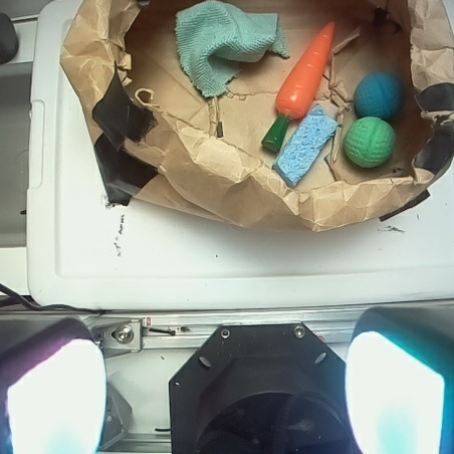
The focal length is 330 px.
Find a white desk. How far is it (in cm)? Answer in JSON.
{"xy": [262, 252], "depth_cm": 28.7}
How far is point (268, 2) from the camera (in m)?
0.30
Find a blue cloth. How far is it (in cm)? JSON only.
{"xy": [224, 40], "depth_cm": 26.0}
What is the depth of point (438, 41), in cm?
19.5
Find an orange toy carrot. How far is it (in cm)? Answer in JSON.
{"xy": [305, 71], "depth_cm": 28.1}
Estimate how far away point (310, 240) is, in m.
0.29
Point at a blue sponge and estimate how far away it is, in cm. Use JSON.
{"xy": [305, 144], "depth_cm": 27.8}
